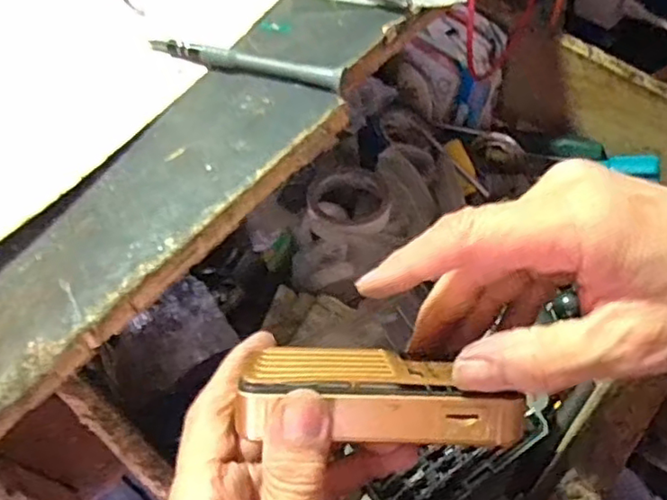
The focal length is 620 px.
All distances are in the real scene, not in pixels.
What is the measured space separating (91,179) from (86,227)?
2.6 centimetres

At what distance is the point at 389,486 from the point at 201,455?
0.427 ft

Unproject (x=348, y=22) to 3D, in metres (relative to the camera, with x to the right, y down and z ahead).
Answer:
(0.008, -0.122, 0.331)

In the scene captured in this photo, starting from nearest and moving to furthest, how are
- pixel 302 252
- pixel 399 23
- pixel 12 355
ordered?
1. pixel 12 355
2. pixel 399 23
3. pixel 302 252

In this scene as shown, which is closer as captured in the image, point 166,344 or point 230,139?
point 230,139

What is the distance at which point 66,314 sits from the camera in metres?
0.24

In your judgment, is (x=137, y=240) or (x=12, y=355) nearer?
(x=12, y=355)

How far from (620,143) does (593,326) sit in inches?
11.40

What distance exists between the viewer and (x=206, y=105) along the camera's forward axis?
11.98 inches

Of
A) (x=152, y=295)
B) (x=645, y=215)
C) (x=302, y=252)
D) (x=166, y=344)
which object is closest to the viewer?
(x=645, y=215)

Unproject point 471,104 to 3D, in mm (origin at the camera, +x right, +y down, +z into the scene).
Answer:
(108, -114, 483)

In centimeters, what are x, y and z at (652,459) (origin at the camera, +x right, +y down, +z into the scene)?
(47.3, 31.1, 91.6)

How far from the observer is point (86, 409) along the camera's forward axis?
0.31 metres

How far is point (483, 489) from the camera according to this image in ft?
1.09

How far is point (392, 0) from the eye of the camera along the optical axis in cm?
32.9

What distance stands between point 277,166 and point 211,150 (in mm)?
32

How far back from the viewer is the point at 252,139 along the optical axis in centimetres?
29.1

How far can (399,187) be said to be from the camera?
1.417ft

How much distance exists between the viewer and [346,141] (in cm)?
47.3

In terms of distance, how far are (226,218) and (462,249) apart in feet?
0.35

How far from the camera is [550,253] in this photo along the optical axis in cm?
21.4

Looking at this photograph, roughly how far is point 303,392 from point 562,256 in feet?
0.34

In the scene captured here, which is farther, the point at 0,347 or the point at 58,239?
the point at 58,239
